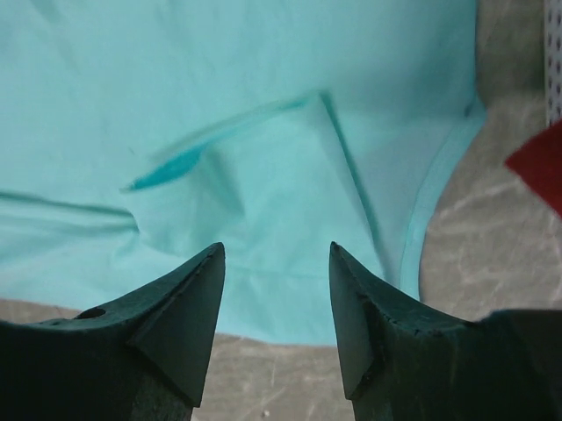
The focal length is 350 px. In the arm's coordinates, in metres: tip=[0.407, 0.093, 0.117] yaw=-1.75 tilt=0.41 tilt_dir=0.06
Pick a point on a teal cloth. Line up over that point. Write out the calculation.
Teal cloth: pixel (276, 129)
Where the gripper would land: (297, 167)
Error right in the picture ≈ -0.014 m
Error up in the picture ≈ 0.027 m
Picture right, in the arm's axes = (cos(yaw), sin(yaw)) = (cos(-1.75), sin(-1.75)) = (-0.178, -0.984)
Picture up, in the arm's axes = (-sin(yaw), cos(yaw)) = (0.984, -0.178)
Move = error right × picture right + error up × picture up = -0.014 × (-0.178, -0.984) + 0.027 × (0.984, -0.178) = (0.029, 0.009) m
Target = tip + move = (0.407, 0.093) + (0.029, 0.009) = (0.436, 0.102) m
Length of the move = √(0.029² + 0.009²) = 0.030 m
Lined up before moving (within 0.02 m)? 0.030 ≥ 0.02, so no
